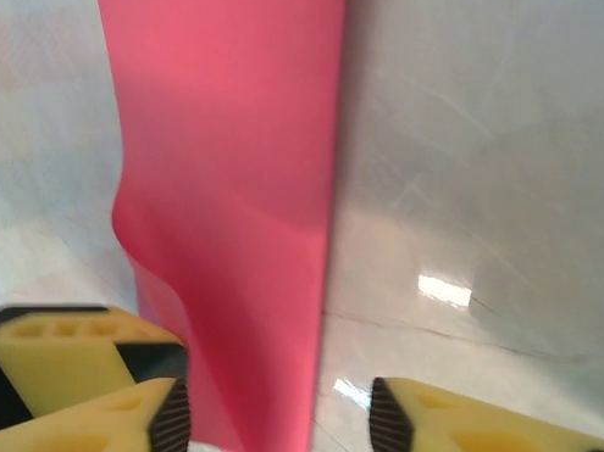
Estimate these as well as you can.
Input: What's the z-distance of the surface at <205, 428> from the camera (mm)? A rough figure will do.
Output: Roughly 187 millimetres
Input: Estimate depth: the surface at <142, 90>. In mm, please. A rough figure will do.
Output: Roughly 149 millimetres
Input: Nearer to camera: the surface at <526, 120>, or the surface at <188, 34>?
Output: The surface at <526, 120>
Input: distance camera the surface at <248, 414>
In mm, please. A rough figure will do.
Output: Roughly 168 millimetres
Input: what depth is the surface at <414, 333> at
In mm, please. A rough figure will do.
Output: Roughly 114 millimetres
